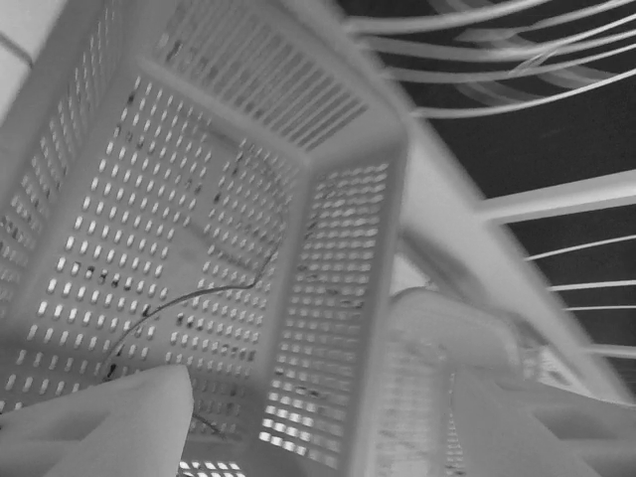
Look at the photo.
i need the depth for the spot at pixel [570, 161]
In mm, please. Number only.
336
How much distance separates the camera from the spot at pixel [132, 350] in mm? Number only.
284
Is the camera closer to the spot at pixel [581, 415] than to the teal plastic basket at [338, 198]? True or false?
true
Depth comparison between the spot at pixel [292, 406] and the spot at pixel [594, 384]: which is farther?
spot at pixel [594, 384]
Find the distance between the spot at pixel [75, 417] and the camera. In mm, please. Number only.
72
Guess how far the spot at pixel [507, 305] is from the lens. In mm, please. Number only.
583
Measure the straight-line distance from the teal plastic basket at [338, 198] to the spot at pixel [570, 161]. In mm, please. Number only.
204
